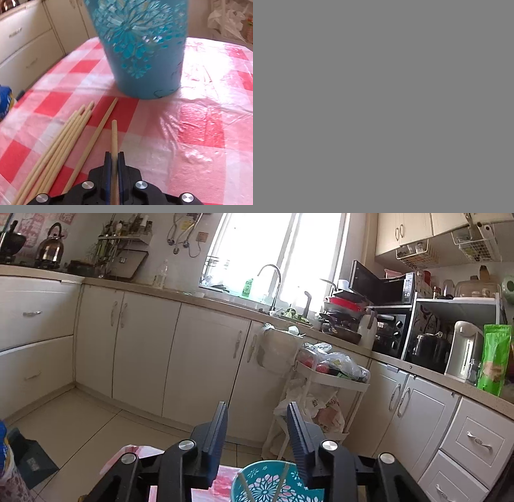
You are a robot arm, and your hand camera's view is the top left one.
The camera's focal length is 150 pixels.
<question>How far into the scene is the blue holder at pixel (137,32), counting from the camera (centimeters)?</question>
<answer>The blue holder at pixel (137,32) sits about 12.9 cm away.</answer>
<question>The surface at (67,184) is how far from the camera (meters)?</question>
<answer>Roughly 0.116 m.</answer>
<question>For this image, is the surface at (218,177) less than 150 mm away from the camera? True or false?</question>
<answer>True</answer>
